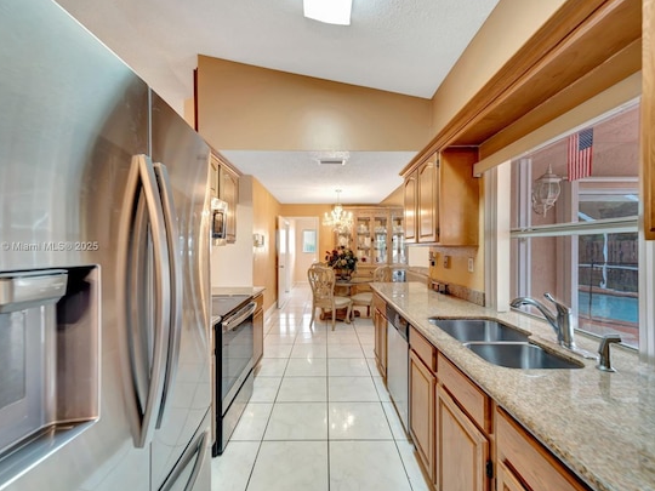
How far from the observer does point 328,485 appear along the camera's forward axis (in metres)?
1.69

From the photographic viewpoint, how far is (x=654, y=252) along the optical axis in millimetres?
1098

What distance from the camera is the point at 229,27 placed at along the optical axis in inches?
98.3

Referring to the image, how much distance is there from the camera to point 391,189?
527 cm

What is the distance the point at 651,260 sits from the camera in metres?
1.11

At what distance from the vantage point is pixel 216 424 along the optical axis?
1.91 metres

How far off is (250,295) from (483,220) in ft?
6.69

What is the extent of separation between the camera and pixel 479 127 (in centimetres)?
193

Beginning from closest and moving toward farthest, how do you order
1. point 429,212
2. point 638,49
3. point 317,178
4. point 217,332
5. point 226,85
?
point 638,49 → point 217,332 → point 429,212 → point 226,85 → point 317,178

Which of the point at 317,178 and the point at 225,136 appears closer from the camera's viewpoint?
the point at 225,136

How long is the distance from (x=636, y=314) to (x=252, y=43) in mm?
3251

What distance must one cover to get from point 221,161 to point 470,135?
2.45 m

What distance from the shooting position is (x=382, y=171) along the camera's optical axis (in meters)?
4.02

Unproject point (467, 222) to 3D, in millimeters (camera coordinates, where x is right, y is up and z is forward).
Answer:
(1080, 175, 2294)

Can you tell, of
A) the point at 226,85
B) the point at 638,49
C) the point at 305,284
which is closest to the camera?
the point at 638,49

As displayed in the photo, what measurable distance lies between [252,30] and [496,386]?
9.68 feet

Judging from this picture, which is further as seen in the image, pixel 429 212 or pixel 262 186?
pixel 262 186

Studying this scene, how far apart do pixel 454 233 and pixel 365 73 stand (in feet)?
5.71

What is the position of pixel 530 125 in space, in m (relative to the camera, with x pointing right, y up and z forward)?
(1.18, 0.69, 1.72)

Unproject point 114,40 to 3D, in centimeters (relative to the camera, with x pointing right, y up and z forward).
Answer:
(-193, 186, 275)

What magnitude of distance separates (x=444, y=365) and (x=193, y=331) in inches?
44.0

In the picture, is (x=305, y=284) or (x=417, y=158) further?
(x=305, y=284)

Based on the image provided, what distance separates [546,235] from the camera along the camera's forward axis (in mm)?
1842
